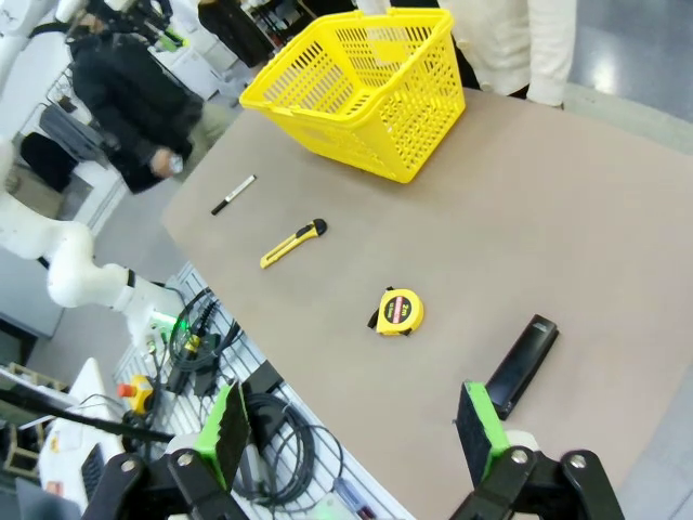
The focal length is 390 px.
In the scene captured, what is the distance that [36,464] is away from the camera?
2043mm

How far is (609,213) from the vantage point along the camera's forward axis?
42.4 cm

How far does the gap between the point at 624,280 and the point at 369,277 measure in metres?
0.352

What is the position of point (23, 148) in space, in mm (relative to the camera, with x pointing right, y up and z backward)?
(-3362, 1246, -2953)

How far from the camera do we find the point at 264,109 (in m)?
0.616

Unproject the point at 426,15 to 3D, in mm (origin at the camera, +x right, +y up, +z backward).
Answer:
(122, 387, -507)

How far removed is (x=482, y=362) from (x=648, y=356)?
0.654 ft

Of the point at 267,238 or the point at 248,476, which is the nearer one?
the point at 248,476

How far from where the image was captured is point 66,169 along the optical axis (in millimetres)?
3409

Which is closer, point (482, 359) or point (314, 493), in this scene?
point (482, 359)

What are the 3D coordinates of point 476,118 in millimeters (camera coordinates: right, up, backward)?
(221, 254, -608)

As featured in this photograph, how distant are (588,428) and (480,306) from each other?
20.2cm

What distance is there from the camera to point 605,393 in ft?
1.128

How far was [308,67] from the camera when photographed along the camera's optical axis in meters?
0.709

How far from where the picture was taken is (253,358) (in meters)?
0.822

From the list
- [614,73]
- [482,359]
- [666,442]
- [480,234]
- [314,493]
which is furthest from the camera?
[614,73]

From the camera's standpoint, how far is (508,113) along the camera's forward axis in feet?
1.898

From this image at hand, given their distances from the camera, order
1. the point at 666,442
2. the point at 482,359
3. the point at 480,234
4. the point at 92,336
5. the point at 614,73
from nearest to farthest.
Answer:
the point at 666,442
the point at 482,359
the point at 480,234
the point at 614,73
the point at 92,336

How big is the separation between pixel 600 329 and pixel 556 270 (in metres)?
0.094

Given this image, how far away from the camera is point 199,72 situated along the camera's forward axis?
3.863 metres

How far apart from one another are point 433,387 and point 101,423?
578 millimetres

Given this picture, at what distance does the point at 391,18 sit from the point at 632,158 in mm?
436
